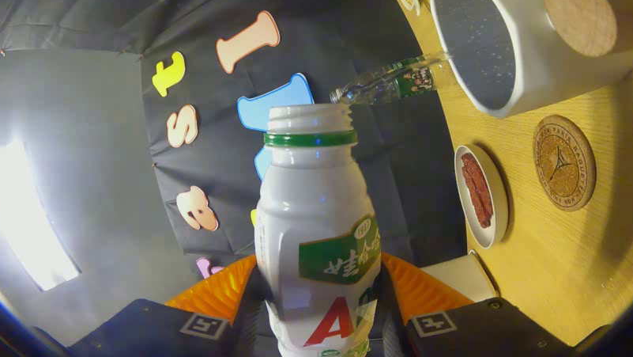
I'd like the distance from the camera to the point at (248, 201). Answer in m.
About 0.955m.
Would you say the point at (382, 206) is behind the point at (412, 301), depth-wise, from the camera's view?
Yes.
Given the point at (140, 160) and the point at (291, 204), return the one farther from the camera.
The point at (140, 160).
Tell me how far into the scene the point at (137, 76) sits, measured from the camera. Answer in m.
About 1.184m.
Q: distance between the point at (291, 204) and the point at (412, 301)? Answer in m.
About 0.066m.
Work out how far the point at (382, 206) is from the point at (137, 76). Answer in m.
About 1.567m.
